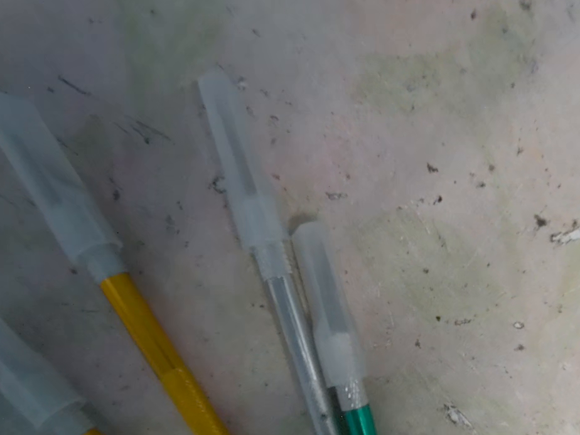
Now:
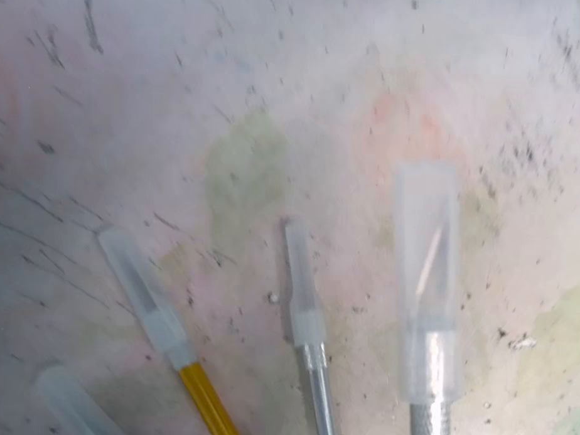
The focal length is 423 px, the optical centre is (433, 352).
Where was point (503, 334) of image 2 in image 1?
[542, 223]
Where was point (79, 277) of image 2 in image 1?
out of view
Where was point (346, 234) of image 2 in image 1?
[311, 87]
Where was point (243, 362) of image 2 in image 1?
[189, 273]
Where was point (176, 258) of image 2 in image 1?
[91, 137]
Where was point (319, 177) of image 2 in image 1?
[268, 3]
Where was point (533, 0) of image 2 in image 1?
out of view
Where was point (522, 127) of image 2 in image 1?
out of view
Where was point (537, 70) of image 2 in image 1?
out of view
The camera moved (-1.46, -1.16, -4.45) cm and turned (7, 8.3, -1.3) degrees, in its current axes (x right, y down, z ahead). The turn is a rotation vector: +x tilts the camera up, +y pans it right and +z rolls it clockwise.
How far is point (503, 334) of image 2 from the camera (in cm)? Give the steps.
Same point in image 1: (542, 223)
Lens distortion: small, but non-square pixels can throw off triangulation
Depth ≈ 16.9 cm
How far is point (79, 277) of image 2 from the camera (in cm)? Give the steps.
Same point in image 1: out of view, so can't triangulate
Depth ≈ 14.1 cm
